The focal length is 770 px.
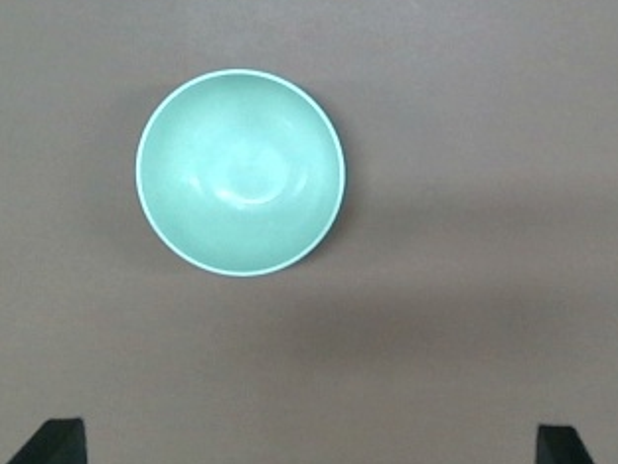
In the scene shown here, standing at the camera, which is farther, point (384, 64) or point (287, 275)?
point (287, 275)

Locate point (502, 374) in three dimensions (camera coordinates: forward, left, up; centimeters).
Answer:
(56.5, -14.3, -10.4)

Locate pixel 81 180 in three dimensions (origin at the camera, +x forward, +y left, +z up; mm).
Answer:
(562, 162, 38)

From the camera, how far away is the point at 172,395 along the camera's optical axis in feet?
1.933

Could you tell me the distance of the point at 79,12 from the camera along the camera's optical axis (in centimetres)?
53.6

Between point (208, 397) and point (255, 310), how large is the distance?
0.076 meters

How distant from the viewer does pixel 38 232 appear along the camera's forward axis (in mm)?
571

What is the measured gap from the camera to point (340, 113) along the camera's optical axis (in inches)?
21.16

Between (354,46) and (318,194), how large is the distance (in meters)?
0.107

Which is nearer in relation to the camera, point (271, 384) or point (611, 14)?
point (611, 14)

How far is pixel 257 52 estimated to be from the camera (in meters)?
0.533

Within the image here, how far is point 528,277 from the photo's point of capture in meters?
0.549

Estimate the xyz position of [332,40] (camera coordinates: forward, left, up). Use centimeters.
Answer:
(52.7, -1.7, 13.4)

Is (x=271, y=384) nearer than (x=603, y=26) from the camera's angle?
No

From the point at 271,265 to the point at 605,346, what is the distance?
0.253 m

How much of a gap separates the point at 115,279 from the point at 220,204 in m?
0.100

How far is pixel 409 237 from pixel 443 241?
2.4 cm

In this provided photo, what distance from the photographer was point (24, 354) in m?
0.591

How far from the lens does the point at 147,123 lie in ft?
1.804

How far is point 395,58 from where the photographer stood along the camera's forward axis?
0.525 metres

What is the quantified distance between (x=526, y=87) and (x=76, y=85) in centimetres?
31.8
